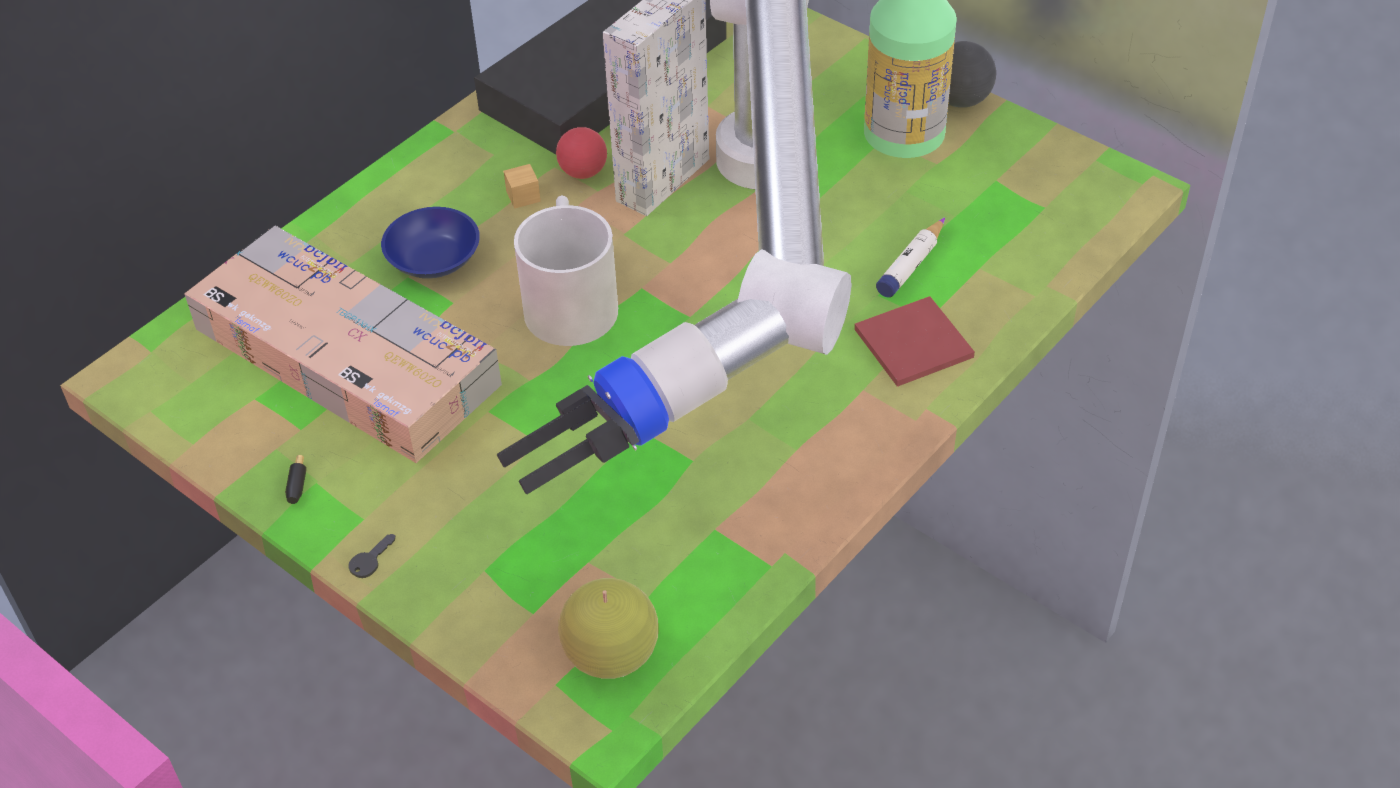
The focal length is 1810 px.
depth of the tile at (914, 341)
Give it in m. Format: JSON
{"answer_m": 1.38}
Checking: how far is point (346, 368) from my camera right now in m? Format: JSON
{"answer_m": 1.33}
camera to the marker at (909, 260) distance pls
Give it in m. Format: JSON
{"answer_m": 1.43}
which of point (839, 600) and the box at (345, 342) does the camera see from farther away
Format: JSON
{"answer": "point (839, 600)"}
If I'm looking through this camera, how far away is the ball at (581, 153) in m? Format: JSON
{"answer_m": 1.50}
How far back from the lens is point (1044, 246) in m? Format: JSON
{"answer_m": 1.46}
